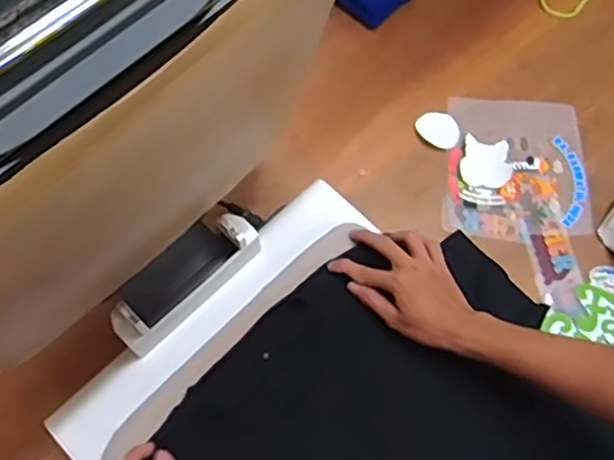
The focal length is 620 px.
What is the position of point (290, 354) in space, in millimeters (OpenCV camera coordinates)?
(-18, 135, 666)

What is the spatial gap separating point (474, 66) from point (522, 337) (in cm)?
50.5

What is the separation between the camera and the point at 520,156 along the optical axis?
88.9 cm

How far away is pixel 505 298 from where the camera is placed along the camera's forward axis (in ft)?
2.650

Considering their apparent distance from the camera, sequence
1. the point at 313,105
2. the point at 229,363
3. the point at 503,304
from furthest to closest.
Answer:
the point at 313,105 → the point at 503,304 → the point at 229,363

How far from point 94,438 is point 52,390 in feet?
0.378

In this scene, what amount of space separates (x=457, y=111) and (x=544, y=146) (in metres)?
0.132

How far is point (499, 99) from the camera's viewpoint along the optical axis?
0.927 meters

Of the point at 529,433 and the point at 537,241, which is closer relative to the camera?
the point at 529,433

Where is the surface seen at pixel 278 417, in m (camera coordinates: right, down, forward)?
(-0.032, 0.211, 0.691)

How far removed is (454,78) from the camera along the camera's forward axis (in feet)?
3.069

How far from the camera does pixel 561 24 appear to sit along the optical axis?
38.60 inches

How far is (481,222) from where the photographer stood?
33.05 inches

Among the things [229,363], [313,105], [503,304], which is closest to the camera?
[229,363]

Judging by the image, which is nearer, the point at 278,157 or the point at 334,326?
the point at 334,326

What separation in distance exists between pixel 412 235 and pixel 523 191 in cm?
27.1

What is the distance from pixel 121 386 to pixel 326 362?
0.773 feet

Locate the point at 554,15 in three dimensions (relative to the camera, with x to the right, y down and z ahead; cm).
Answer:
(38.7, -33.4, 98.4)

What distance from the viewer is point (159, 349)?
2.365 feet

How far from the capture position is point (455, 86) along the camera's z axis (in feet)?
3.054

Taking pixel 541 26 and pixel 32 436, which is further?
pixel 541 26

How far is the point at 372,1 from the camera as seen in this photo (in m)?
0.934

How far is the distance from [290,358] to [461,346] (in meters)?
0.181
